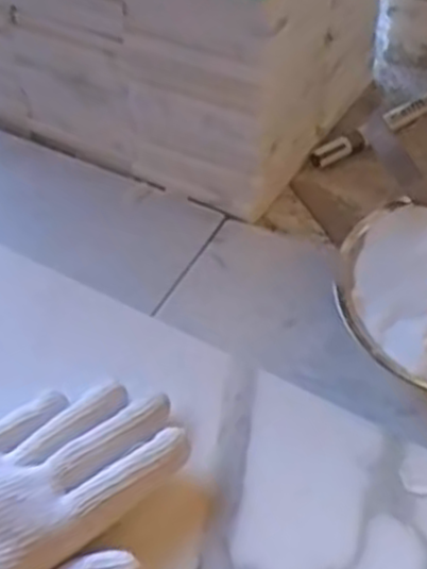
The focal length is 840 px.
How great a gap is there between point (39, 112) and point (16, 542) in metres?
0.360

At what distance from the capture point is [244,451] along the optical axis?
46.8 centimetres

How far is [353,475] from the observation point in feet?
1.486

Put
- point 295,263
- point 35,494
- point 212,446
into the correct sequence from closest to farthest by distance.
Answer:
1. point 35,494
2. point 212,446
3. point 295,263

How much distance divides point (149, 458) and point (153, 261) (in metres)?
0.162

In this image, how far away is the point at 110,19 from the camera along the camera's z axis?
0.532m

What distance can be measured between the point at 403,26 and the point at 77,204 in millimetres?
308

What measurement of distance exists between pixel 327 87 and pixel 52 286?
251mm

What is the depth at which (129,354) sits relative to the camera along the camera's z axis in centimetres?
51.1

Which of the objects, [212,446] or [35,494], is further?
[212,446]

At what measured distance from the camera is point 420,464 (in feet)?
1.491

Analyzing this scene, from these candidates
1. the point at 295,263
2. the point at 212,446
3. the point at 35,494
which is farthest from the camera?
the point at 295,263

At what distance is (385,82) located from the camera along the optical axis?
2.261ft

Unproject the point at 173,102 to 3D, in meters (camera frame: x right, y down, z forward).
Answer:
(-0.027, -0.122, 0.560)

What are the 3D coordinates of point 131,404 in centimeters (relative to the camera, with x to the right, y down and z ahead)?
(-4.5, 6.5, 47.2)

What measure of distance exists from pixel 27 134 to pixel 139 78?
6.21 inches

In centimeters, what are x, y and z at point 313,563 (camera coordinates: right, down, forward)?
(5.0, 13.7, 42.7)

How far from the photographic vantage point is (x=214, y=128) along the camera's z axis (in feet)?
1.823

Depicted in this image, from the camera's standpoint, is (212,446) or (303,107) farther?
(303,107)

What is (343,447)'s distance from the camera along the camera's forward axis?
46.3 cm

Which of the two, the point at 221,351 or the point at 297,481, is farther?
the point at 221,351

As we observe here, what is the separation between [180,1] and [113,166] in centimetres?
16.8

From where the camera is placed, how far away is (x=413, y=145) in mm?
644
